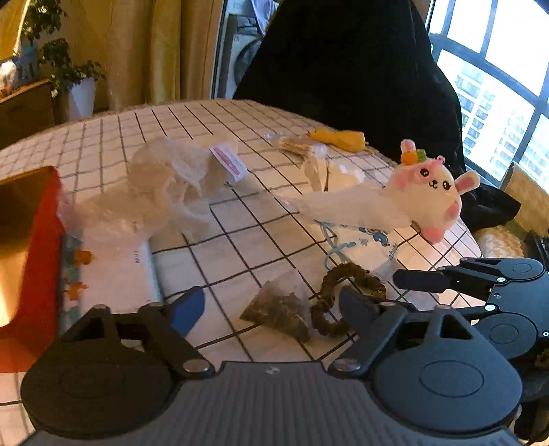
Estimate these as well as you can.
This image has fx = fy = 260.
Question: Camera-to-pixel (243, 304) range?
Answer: 7.5 inches

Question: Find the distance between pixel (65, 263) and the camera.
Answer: 6.0 inches

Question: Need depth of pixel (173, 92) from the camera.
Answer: 51.5 inches

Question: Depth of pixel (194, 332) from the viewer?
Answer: 6.5 inches

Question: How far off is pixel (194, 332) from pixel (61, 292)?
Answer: 4.2 inches

